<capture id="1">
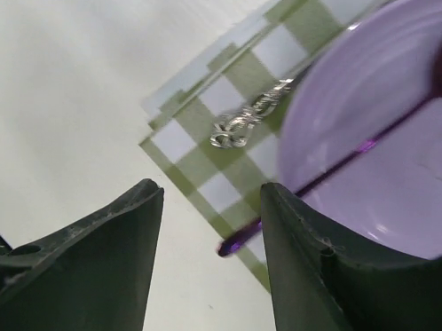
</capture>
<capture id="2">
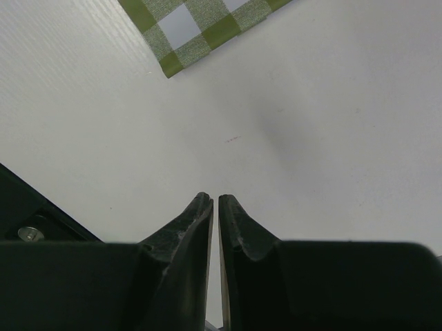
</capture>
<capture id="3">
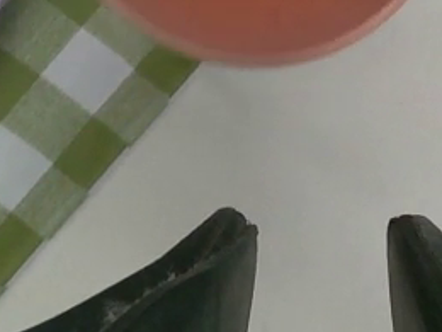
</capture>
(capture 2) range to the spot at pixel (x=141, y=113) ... 24.1 centimetres
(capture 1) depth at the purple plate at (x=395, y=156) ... 21.0 centimetres
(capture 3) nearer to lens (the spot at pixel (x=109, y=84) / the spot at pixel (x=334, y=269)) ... The spot at pixel (x=109, y=84)
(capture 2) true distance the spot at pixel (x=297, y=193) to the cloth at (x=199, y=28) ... 19.1 centimetres
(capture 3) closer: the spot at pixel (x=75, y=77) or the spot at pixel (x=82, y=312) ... The spot at pixel (x=82, y=312)
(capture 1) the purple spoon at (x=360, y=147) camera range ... 21.1 centimetres
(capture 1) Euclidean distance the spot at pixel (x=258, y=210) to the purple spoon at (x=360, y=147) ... 8.4 centimetres
